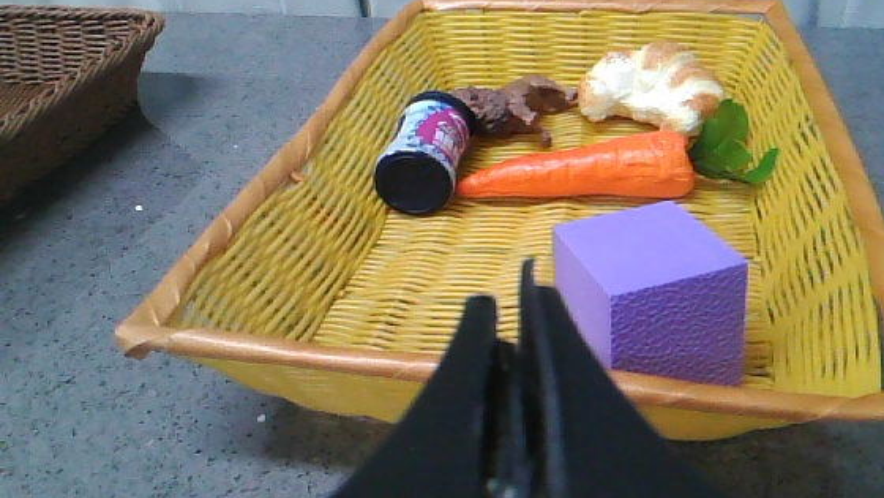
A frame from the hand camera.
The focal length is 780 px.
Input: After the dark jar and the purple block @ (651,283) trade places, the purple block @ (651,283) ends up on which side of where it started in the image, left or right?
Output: left
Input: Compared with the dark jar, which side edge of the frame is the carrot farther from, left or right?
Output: left
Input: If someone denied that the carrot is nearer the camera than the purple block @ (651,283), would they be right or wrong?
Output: right
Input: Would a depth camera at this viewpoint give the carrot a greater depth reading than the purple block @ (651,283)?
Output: yes
